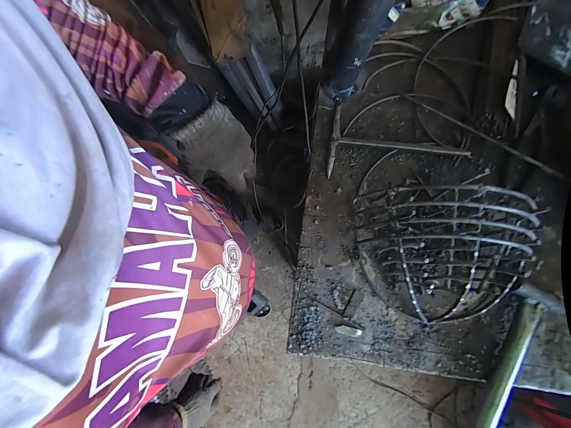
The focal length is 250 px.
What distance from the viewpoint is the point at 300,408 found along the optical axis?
3.801 feet

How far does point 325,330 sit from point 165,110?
37.6cm

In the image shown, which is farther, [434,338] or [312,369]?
[312,369]

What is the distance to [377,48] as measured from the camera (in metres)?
0.423

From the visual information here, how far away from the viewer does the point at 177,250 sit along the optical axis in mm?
238

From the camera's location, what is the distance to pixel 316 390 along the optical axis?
1187mm

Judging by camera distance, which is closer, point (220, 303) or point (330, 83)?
point (220, 303)

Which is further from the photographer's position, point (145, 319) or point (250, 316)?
point (250, 316)

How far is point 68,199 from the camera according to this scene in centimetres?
15.1

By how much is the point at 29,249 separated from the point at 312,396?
54.31 inches

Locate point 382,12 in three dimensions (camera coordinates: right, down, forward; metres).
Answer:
(0.105, -0.220, 0.269)

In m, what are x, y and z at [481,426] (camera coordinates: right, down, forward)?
(0.267, 0.290, 0.338)

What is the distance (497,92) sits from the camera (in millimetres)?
395

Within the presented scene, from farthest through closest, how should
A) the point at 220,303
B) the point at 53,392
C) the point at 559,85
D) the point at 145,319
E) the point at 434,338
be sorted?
the point at 559,85, the point at 434,338, the point at 220,303, the point at 145,319, the point at 53,392

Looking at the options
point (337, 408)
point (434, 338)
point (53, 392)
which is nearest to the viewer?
point (53, 392)

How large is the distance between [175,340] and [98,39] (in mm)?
336

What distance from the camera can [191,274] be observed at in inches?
9.90

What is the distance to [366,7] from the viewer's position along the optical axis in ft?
0.864

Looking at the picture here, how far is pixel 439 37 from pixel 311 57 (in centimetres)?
74.0

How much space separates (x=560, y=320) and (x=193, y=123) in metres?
0.611

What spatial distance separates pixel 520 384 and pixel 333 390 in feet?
3.369

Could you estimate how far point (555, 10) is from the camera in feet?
1.375

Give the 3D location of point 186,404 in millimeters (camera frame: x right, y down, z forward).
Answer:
(-195, 374, 486)
